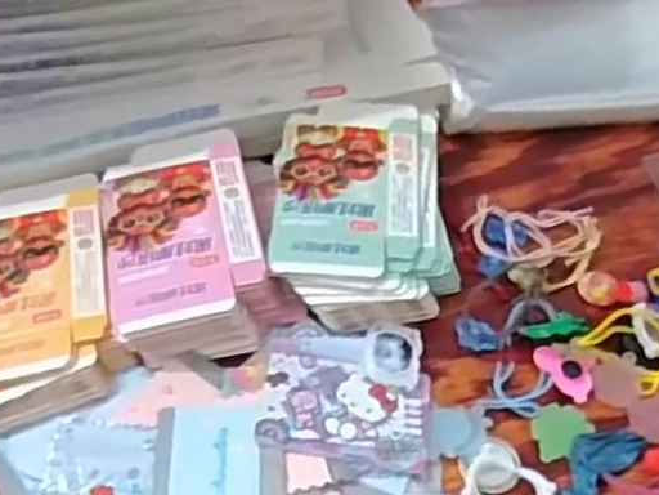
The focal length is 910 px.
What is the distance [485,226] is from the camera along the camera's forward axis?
0.572 m

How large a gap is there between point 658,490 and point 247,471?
0.205 metres

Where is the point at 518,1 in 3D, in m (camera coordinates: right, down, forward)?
(0.146, -0.190, 0.709)

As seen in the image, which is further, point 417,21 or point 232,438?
point 417,21

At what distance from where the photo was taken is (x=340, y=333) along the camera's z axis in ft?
1.679

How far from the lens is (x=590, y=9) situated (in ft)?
2.327

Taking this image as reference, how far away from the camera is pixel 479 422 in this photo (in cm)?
48.0

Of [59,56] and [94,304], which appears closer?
[94,304]

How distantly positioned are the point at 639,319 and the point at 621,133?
179 mm

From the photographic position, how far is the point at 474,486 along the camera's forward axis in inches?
17.95

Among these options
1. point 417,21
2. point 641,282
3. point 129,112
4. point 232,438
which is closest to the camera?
point 232,438

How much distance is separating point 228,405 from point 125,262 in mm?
102

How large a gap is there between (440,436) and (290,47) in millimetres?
283

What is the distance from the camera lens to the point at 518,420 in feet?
1.598

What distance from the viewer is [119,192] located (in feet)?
1.766

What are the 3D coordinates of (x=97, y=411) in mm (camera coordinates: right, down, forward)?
(-120, 85, 468)

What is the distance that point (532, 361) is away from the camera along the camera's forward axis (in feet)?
1.666

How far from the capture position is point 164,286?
0.491 m

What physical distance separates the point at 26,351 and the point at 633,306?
0.334 meters

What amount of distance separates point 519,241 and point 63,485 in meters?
0.300

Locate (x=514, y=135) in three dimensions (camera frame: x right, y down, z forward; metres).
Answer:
(0.129, -0.078, 0.637)

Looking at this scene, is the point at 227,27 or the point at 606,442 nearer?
the point at 606,442

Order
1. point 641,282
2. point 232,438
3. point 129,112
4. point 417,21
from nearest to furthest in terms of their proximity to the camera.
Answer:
point 232,438 → point 641,282 → point 129,112 → point 417,21
